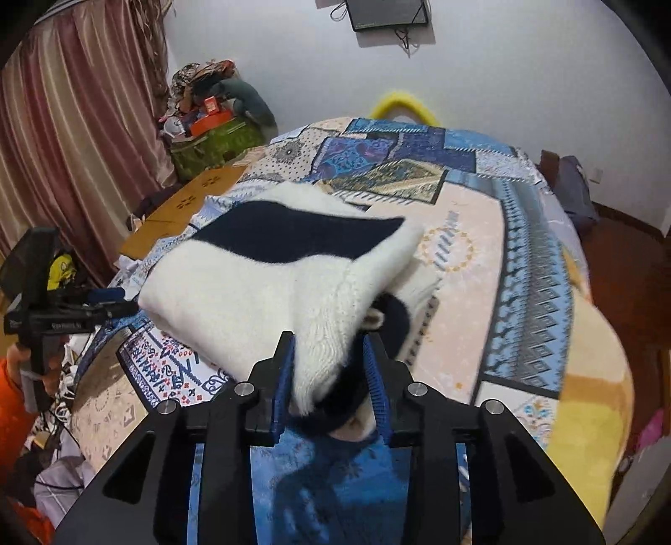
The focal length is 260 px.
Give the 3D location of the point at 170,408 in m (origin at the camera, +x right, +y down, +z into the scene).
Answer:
(-0.049, 0.041, 0.063)

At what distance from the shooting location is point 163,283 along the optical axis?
0.185 metres

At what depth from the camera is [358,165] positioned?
565mm

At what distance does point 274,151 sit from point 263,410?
2.613 ft

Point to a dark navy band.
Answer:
(287, 232)

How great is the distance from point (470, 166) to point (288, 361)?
548 millimetres

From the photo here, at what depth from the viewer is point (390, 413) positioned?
0.068 metres

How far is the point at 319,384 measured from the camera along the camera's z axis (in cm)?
10.3

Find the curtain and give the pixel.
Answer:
(76, 125)

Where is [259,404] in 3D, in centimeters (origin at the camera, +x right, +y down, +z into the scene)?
(-2.1, 3.9, 7.2)

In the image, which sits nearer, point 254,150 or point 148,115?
point 254,150

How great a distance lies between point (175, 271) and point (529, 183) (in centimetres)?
54.9

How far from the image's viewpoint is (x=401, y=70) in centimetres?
100.2

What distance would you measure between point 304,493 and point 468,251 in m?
0.253

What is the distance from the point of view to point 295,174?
648 millimetres

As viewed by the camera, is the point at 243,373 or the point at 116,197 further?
the point at 116,197

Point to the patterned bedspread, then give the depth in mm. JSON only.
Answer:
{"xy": [482, 251], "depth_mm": 229}

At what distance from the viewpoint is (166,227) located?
26.77 inches

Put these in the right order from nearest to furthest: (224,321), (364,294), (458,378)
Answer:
(364,294)
(224,321)
(458,378)

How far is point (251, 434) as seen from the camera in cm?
6.2
